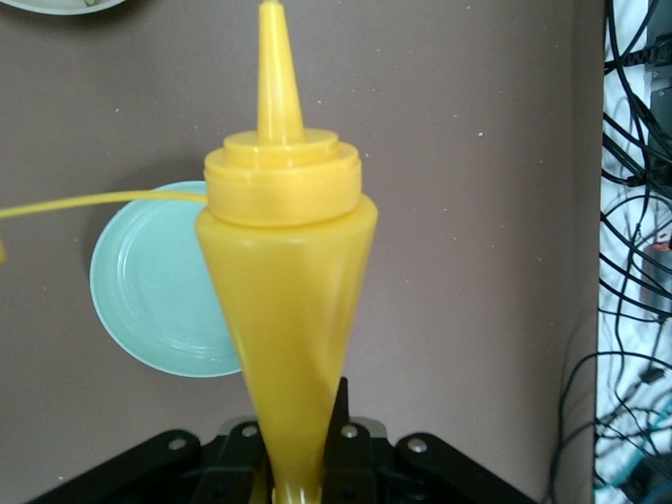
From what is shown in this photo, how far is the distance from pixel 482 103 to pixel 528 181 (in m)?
0.107

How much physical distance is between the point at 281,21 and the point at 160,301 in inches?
14.73

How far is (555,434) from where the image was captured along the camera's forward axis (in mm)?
598

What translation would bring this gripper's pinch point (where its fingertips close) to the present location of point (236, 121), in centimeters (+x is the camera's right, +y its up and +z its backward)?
(-8.2, 18.0, -20.5)

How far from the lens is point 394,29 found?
0.376m

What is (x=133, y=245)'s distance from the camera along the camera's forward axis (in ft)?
1.219

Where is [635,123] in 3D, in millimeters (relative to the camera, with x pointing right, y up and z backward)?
(337, 148, -457)

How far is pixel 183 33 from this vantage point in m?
0.339

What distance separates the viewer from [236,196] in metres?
0.071

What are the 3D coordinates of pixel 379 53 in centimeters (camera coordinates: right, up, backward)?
(3.8, 18.8, -37.9)

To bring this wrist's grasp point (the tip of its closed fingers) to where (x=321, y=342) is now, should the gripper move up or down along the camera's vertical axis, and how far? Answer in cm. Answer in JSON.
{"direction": "up", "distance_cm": 4.2}

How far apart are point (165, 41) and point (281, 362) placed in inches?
13.83

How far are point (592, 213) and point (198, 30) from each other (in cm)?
47.4

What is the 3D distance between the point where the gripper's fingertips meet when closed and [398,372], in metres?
0.354

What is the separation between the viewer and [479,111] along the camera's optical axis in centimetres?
41.8

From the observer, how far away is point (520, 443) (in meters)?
0.587

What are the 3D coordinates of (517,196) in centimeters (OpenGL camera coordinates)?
(20.3, 6.5, -45.9)

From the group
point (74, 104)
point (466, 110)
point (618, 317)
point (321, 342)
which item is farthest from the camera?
point (618, 317)

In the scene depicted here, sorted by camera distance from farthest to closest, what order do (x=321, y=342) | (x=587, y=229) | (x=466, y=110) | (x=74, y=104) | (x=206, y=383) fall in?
1. (x=587, y=229)
2. (x=206, y=383)
3. (x=466, y=110)
4. (x=74, y=104)
5. (x=321, y=342)

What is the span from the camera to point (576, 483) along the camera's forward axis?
2.117ft

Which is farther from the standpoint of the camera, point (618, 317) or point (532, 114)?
point (618, 317)

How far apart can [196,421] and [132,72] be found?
0.361 meters

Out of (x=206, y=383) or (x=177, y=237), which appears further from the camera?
(x=206, y=383)

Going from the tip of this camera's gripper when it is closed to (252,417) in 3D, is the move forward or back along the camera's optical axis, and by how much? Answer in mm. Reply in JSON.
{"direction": "back", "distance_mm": 39}

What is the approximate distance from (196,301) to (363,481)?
0.347 metres

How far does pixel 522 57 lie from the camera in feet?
1.349

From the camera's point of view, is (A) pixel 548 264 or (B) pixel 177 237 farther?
(A) pixel 548 264
